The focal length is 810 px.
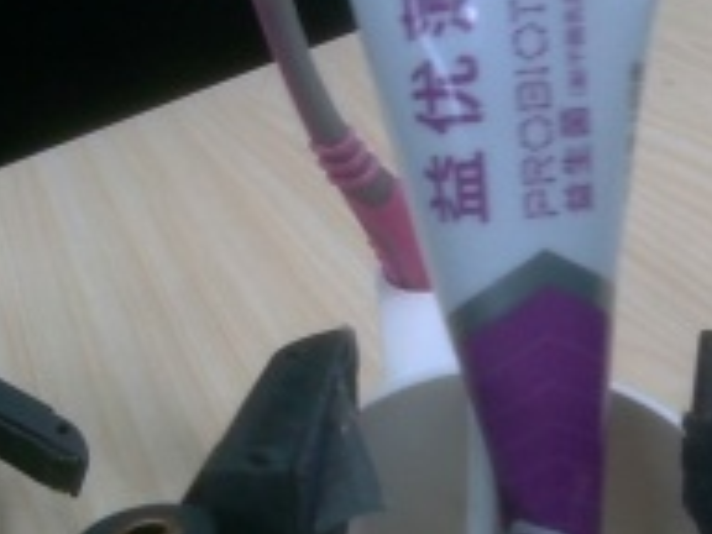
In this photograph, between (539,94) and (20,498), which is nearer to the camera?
(539,94)

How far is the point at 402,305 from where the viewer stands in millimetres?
153

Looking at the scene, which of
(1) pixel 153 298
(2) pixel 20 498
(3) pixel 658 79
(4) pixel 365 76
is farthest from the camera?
(4) pixel 365 76

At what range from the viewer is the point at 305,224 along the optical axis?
1.189ft

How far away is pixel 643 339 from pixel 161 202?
24.3 centimetres

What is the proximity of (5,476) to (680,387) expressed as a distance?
0.23 m

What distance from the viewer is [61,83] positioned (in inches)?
28.55

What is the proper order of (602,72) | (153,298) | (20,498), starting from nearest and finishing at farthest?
1. (602,72)
2. (20,498)
3. (153,298)

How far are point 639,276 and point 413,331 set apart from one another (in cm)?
16.8

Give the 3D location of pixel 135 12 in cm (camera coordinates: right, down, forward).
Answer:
(-18.1, -21.0, 71.8)

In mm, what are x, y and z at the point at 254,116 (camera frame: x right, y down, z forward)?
(-53, -80, 455)

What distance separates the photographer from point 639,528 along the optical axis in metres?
0.13

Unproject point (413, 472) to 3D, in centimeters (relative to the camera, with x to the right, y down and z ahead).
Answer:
(1.0, 3.5, 13.3)

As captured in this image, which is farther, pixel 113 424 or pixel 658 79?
pixel 658 79

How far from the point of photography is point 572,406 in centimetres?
9.7

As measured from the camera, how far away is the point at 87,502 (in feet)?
0.87

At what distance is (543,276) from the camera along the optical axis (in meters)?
0.09

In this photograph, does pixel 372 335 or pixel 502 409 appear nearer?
pixel 502 409

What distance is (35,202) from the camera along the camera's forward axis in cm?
43.3

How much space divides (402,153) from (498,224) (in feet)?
0.05

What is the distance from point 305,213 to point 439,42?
0.28 m

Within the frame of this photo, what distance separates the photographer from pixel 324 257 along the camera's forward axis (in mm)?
340

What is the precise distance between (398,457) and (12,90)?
26.46 inches
